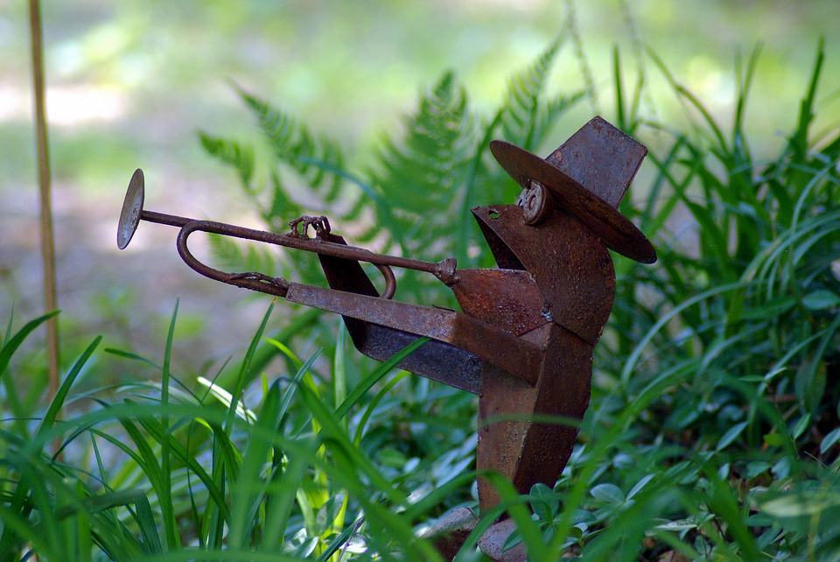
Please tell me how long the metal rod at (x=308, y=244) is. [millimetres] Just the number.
271
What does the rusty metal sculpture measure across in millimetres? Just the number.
426
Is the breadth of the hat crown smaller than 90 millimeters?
Yes
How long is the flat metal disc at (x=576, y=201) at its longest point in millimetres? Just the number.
167
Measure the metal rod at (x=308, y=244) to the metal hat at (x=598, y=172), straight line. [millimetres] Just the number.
259
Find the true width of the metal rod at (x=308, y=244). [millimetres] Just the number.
9
